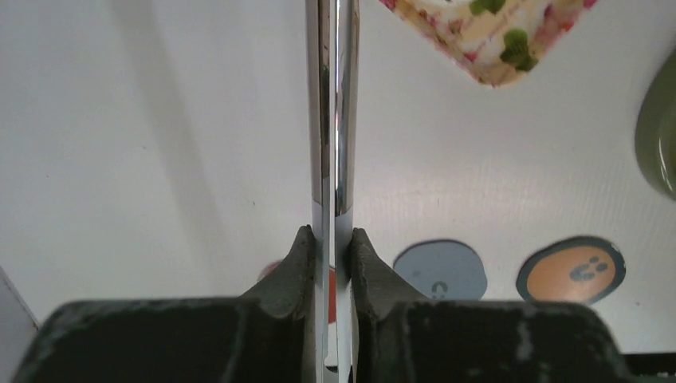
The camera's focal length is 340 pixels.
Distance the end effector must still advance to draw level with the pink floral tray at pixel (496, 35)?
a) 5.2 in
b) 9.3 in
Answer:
a
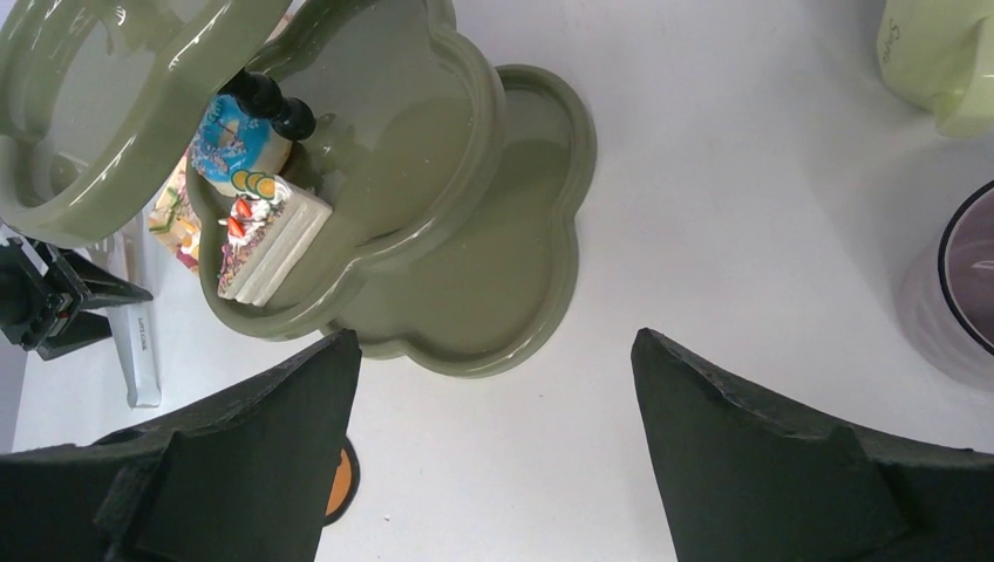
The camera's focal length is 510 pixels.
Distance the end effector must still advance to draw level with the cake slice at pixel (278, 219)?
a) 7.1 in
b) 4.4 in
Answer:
b
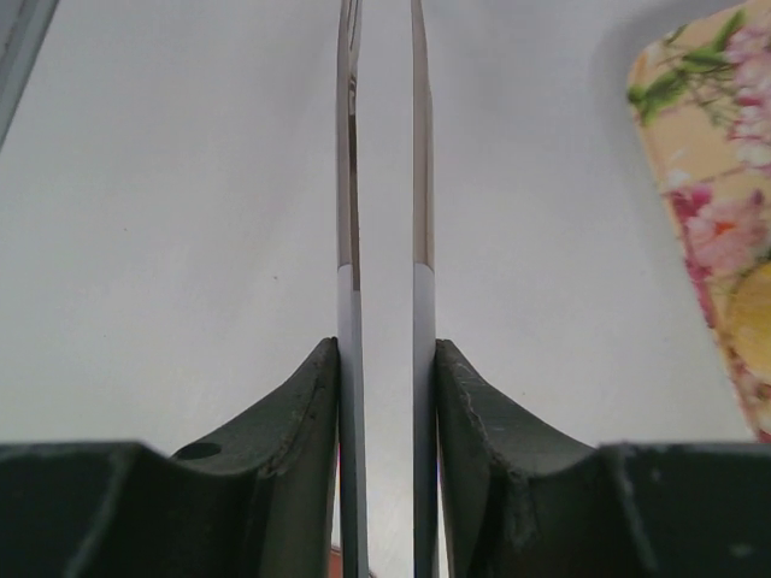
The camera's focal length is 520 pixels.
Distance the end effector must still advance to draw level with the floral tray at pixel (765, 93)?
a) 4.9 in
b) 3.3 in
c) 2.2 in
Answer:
a
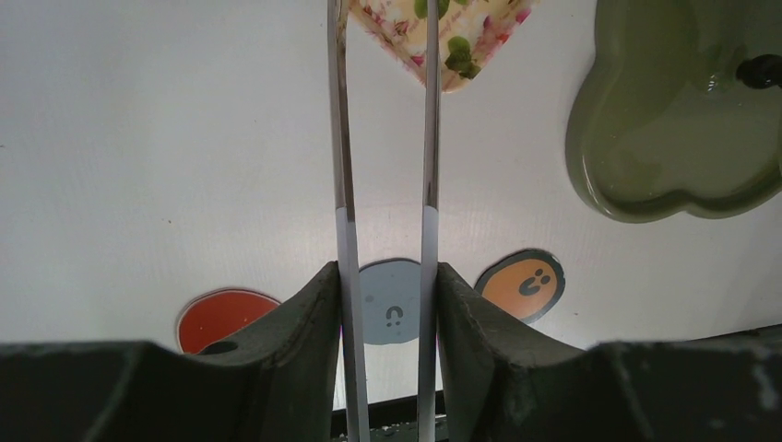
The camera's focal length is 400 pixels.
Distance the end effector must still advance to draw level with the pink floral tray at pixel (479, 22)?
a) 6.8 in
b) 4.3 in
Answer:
a
